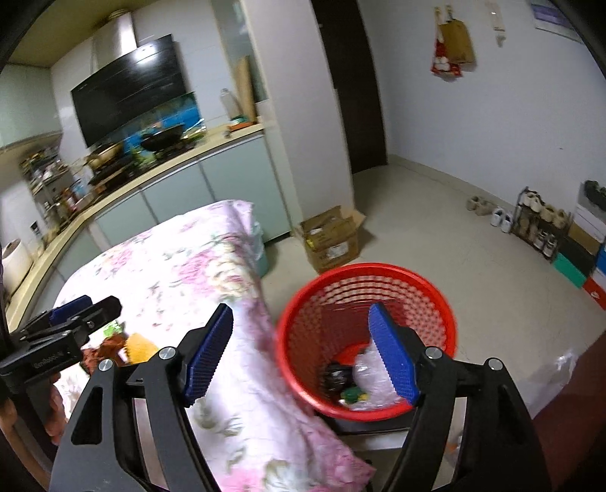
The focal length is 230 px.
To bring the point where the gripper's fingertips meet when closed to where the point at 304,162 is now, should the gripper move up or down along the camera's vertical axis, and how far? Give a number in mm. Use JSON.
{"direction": "up", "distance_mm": 445}

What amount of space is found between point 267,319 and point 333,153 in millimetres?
978

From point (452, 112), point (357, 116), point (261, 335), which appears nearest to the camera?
point (261, 335)

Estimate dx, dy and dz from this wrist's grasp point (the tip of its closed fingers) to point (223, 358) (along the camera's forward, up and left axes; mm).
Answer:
(93, -82, 85)

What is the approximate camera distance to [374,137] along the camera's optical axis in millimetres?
2087

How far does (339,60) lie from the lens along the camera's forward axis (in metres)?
1.541

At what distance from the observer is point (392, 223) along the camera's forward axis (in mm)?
1454

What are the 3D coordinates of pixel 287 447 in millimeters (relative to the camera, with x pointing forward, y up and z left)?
(149, -175, 12)

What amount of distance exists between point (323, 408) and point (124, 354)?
0.914 feet

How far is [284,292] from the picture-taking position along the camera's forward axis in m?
1.198

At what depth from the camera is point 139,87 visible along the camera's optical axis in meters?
0.981

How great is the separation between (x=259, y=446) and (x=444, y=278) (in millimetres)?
1155

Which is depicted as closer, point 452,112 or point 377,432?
point 377,432

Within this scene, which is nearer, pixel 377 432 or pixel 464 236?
pixel 377 432

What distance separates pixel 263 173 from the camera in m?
1.267

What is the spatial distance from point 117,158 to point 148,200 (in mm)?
438

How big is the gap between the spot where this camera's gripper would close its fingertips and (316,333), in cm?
21.7

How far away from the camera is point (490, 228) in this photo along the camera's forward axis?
1167mm

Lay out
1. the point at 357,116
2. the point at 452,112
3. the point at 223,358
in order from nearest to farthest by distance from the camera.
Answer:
the point at 223,358
the point at 452,112
the point at 357,116

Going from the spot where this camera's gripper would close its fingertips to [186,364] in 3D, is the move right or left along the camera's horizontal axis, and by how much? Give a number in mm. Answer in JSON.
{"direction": "left", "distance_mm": 41}

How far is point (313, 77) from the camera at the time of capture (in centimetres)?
83.6

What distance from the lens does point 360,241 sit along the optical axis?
4.548ft

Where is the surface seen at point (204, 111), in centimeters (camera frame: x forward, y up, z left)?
(137.0, 99.9, 69.6)

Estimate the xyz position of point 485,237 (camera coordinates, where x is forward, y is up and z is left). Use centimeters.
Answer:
(112.9, 7.5, -116.5)

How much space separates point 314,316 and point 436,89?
1.974 metres

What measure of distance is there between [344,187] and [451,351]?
3.664 ft
